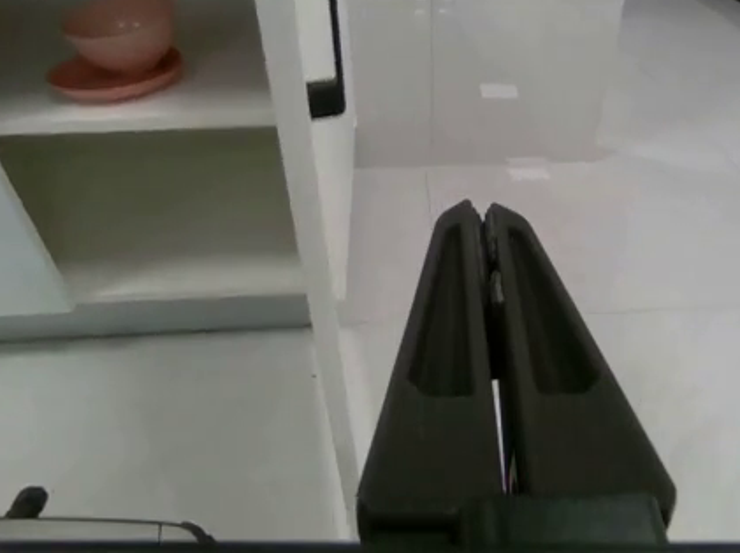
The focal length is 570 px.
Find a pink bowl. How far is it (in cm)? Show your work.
Position in the image: (125, 37)
Edges: (62, 31), (173, 31)
Size in the image = 173 - 62 = 111 px
Real size ≈ 14.5 cm
Distance from the camera = focal length · real size / size in the image = 570 · 14.5 / 111 = 74.5 cm
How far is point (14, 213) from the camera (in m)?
0.756
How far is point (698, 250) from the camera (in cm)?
114.1
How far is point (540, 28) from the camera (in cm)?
127.4
